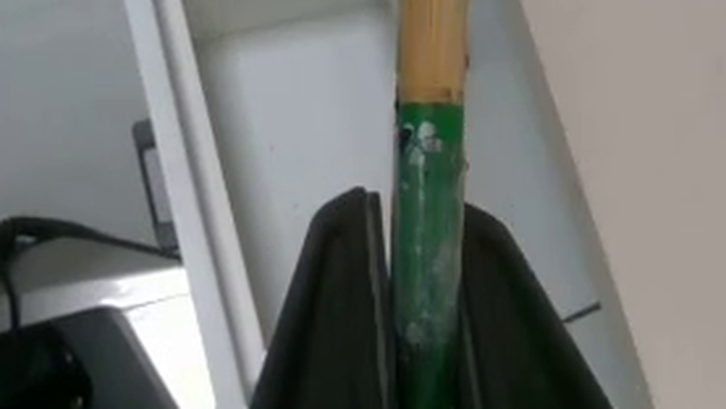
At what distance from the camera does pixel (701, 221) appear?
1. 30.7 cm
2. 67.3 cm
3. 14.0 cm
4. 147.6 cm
1
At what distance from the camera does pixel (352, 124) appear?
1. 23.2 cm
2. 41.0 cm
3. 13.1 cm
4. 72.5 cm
4
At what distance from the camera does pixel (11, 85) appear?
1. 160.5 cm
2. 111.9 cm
2
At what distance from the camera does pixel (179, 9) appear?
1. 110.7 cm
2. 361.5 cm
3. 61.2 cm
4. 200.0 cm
3
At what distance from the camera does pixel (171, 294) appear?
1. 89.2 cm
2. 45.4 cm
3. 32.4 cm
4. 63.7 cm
1
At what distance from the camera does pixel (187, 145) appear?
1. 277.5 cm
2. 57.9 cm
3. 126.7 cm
2
